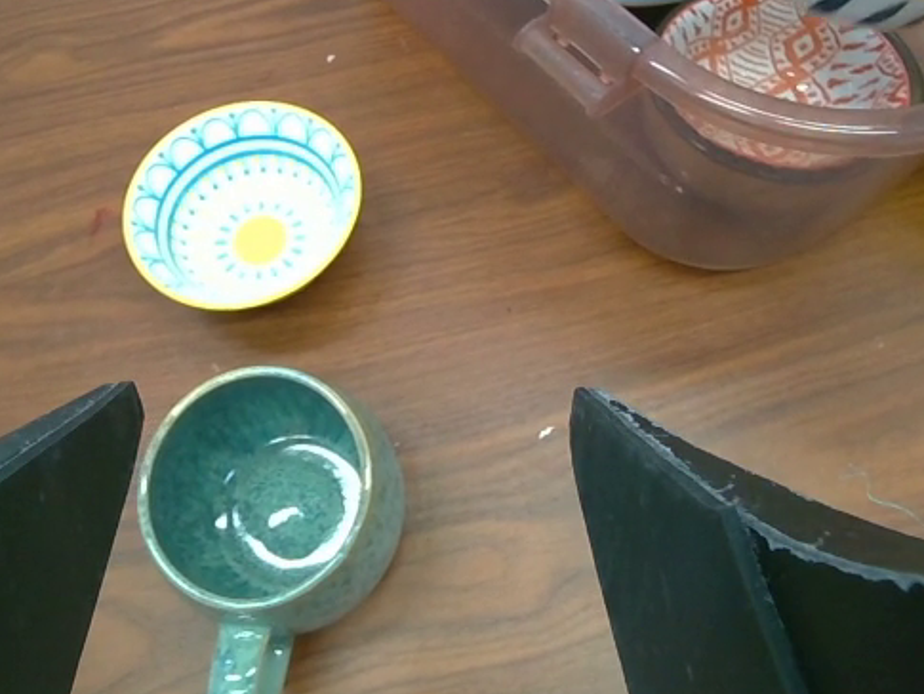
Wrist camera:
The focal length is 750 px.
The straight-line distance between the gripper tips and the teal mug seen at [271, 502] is 22.3 centimeters.
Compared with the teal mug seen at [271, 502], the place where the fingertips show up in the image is higher.
